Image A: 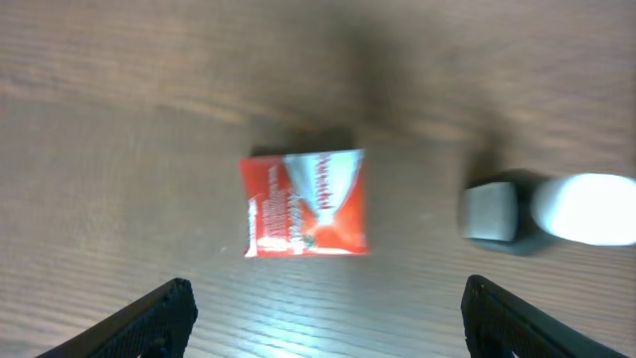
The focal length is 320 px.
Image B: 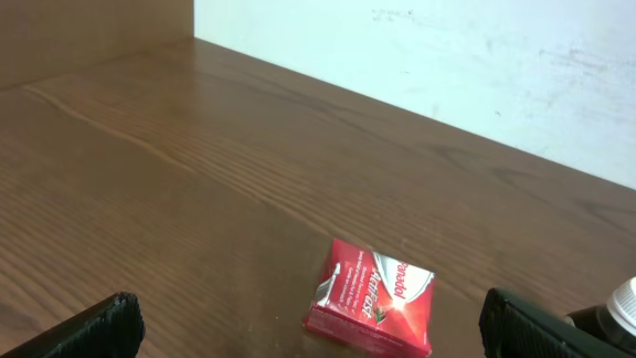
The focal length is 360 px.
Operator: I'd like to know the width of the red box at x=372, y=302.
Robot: Approximately 8.1 centimeters.
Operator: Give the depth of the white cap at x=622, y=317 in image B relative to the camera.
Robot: Approximately 19.2 centimeters.
